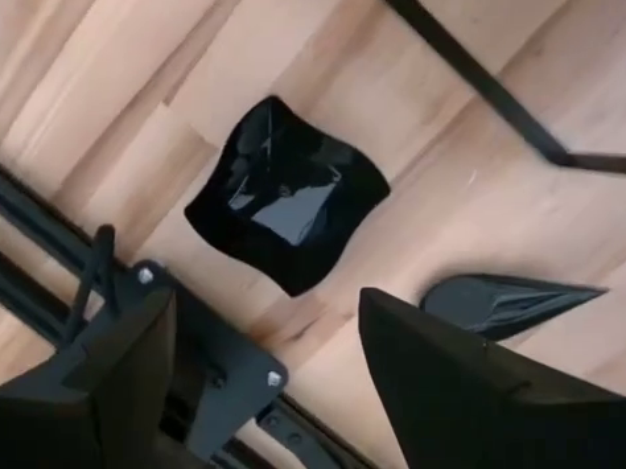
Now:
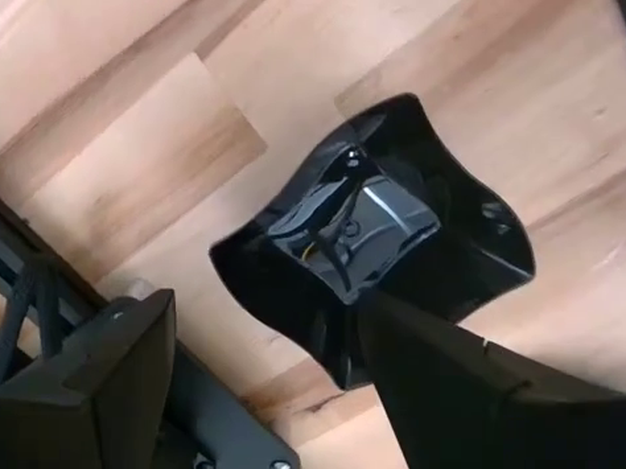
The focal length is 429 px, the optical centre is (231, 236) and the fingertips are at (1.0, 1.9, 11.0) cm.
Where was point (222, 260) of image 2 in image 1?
[195, 219]
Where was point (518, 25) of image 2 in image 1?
[348, 47]
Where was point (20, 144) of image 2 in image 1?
[73, 177]
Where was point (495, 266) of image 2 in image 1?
[371, 190]
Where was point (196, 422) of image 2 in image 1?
[209, 350]
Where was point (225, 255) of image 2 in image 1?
[195, 213]
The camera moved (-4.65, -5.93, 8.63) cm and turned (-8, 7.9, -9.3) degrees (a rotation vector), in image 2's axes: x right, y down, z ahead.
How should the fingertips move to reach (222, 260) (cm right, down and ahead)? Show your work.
Match in image 1: (195, 219)
Lens distortion: small
Corrected for the turn = (195, 219) rotated by (8, -7.9, 9.3) degrees = (142, 147)
Parallax in y = 147 - 260 = -113 px
Pixels from centre = 147 - 236 = -89 px
Depth = (focal length × move down - pixels from centre × move ahead) / parallax = (429 × (-5.93) - (-89) × 8.63) / (-113) = (-2543.97 - (-768.07)) / (-113) = -1775.9 / (-113) = 15.7 cm
Right of the camera = (x - centre x) × depth / focal length = (222 - 231) × 15.7 / 429 = -0.3 cm
Down from the camera = (y - centre y) × depth / focal length = (260 - 236) × 15.7 / 429 = 0.9 cm
From the fingertips = (right, down, depth) - fingertips = (-0.3, 0.9, 15.7) - (1.0, 1.9, 11.0) = (-1.3, -1.0, 4.7) cm
Between the fingers? no
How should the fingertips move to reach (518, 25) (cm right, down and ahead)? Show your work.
Match in image 1: (348, 47)
Lens distortion: small
Corrected for the turn = (348, 47) rotated by (8, -7.9, 9.3) degrees = (327, -3)
Parallax in x = 327 - 518 = -191 px
Pixels from centre = 327 - 231 = 96 px
Depth = (focal length × move right - pixels from centre × move ahead) / parallax = (429 × (-4.65) - 96 × 8.63) / (-191) = (-1994.85 - 828.48) / (-191) = -2823.33 / (-191) = 14.8 cm
Right of the camera ≈ 10.0 cm
Down from the camera ≈ -7.4 cm
From the fingertips = (right, down, depth) - fingertips = (10.0, -7.4, 14.8) - (1.0, 1.9, 11.0) = (9.0, -9.3, 3.8) cm
Between the fingers? no
